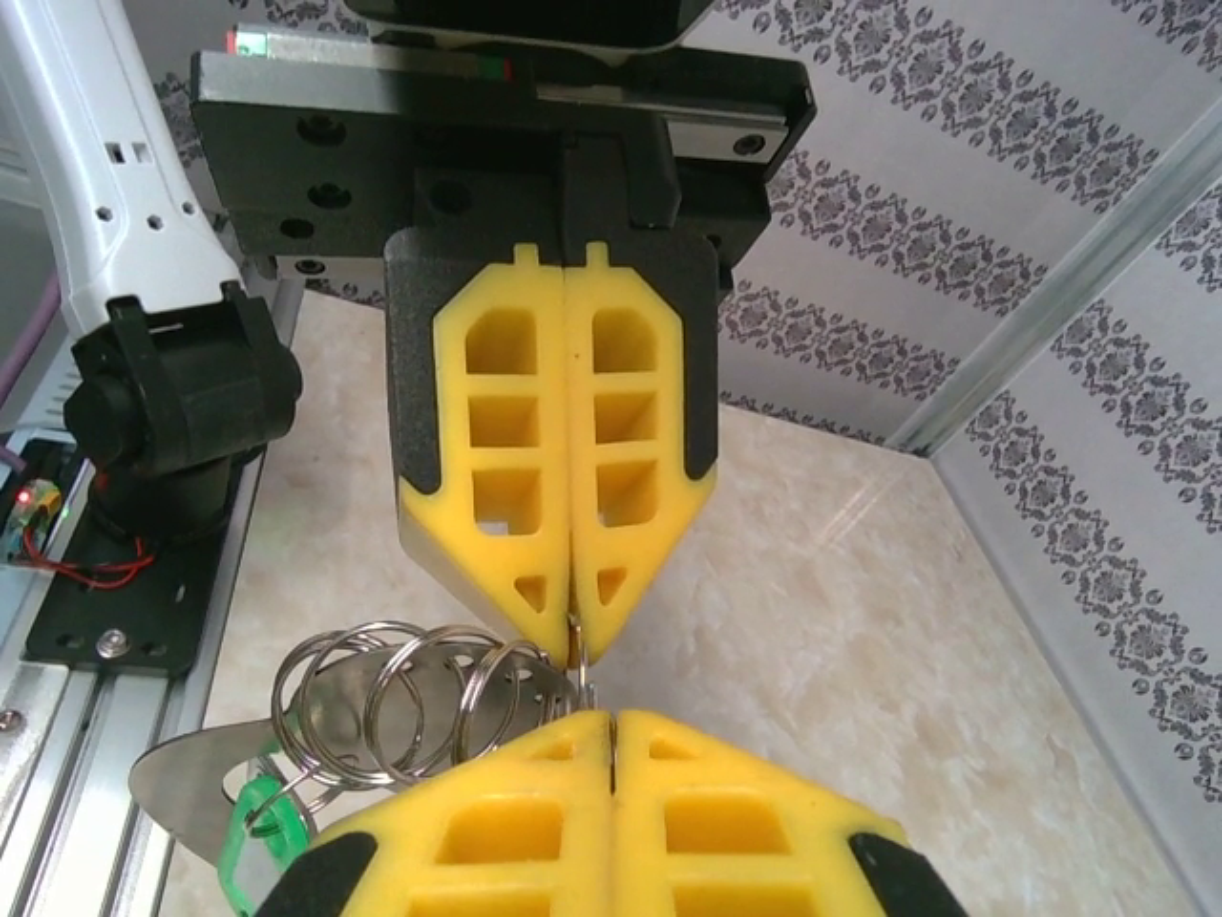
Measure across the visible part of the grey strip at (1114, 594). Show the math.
True span ≈ 6.6 cm
Edge pixels: (1087, 614), (1146, 572)
Apparent span = √((1146 − 1087)² + (614 − 572)²) = 72 px
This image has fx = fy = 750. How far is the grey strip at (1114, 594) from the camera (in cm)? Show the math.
Depth = focal length × true span / apparent span = 750 × 6.6 / 72 = 68.8 cm
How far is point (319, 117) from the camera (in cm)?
11.1
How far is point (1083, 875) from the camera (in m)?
0.543
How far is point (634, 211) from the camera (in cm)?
11.7
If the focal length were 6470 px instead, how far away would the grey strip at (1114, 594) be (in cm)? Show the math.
Depth = focal length × true span / apparent span = 6470 × 6.6 / 72 = 593.1 cm
